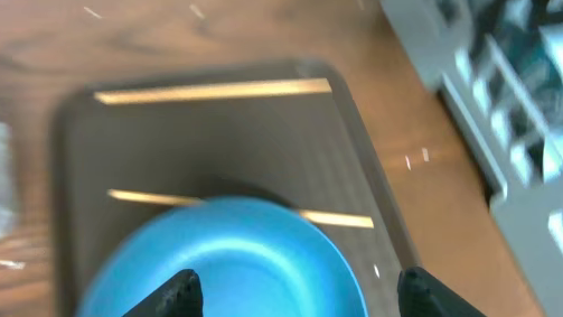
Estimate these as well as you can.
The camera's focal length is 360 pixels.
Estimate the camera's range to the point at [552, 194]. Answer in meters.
I'd estimate 0.309 m.
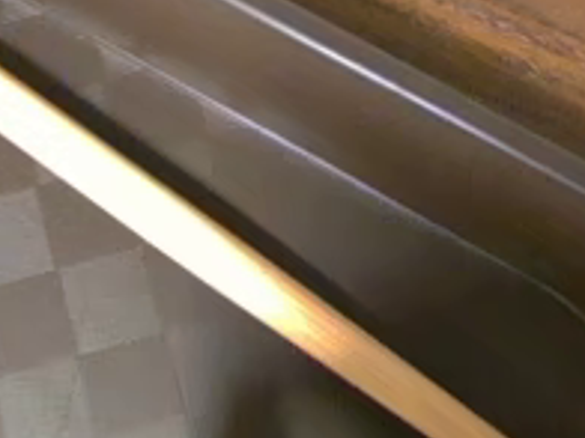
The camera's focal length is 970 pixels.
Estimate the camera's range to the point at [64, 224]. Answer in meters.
I'd estimate 0.141 m.
